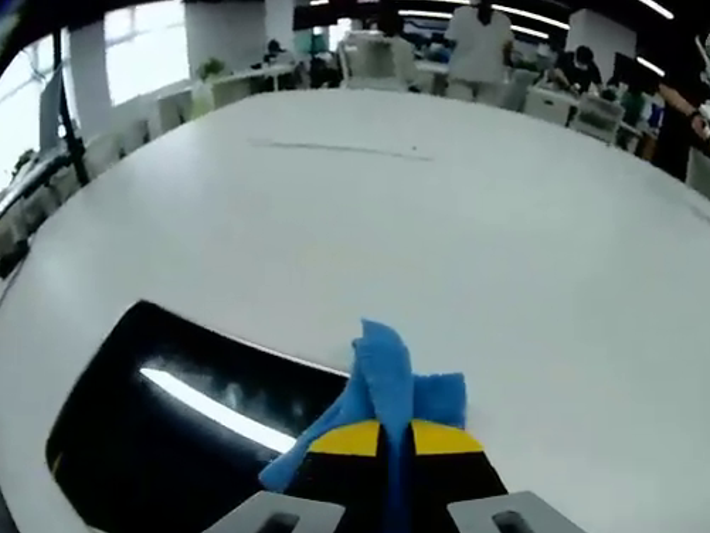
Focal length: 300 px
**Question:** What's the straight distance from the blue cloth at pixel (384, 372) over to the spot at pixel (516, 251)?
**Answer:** About 17.5 cm apart.

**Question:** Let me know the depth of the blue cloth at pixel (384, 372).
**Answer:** Approximately 11.6 cm.

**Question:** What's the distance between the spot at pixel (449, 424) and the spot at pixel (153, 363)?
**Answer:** Close to 17.3 cm.

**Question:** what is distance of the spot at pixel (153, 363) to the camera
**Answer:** Roughly 15.0 cm.

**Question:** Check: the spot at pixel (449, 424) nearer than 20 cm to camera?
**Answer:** Yes

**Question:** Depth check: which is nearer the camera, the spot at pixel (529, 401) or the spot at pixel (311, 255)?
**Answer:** I'd say the spot at pixel (529, 401).

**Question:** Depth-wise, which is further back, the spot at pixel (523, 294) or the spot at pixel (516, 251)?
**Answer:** It would be the spot at pixel (516, 251).

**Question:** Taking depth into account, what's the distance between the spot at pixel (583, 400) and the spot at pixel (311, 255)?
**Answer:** I'd say 21.3 cm.

